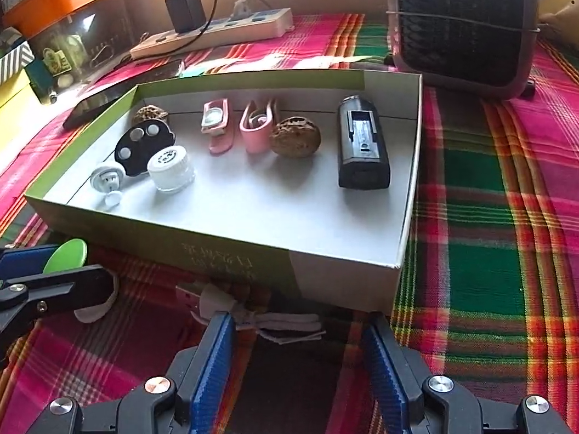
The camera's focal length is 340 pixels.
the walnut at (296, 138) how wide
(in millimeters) 29 mm.
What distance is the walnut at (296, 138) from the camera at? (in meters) 0.181 m.
